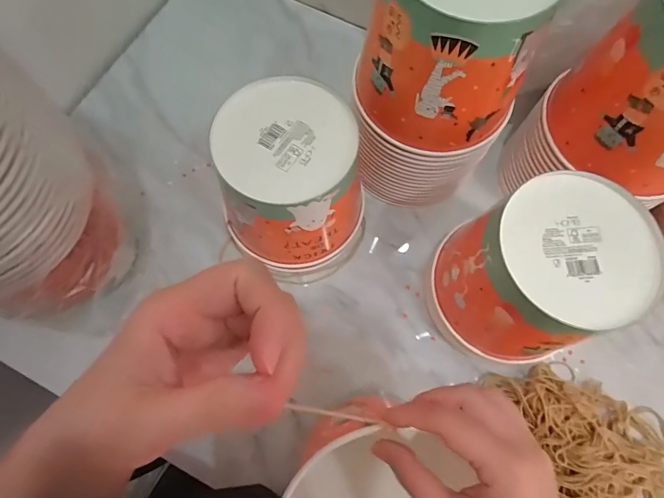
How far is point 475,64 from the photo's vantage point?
291mm

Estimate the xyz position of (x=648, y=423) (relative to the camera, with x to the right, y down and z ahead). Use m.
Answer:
(0.333, 0.183, 0.419)

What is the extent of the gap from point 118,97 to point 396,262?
0.400 m

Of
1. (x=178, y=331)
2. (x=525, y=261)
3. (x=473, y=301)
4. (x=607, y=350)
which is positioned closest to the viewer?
(x=178, y=331)

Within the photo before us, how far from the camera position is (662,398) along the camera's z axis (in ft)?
1.433

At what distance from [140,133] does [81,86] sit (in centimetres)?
9.8

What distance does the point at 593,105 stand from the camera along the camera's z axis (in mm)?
349

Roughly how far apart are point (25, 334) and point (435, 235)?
57.7cm

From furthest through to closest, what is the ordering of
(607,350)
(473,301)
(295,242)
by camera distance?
(607,350)
(295,242)
(473,301)

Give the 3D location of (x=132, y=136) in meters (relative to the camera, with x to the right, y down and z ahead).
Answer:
(-0.244, -0.137, 0.488)

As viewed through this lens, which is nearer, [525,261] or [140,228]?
[525,261]

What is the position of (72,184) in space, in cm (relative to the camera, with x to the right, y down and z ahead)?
(-20.6, -5.1, 31.6)

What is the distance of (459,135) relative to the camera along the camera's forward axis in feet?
1.188

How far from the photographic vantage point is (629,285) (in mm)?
305

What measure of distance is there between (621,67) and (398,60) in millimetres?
180

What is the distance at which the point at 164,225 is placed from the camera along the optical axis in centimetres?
47.3

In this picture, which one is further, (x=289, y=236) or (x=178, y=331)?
(x=289, y=236)

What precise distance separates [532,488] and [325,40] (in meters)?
0.550

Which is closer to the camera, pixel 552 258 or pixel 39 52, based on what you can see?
pixel 552 258

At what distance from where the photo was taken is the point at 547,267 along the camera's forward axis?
0.311m

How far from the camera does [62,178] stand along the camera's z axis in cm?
30.4

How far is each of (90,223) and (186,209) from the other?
0.145 meters

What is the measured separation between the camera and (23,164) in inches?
10.42
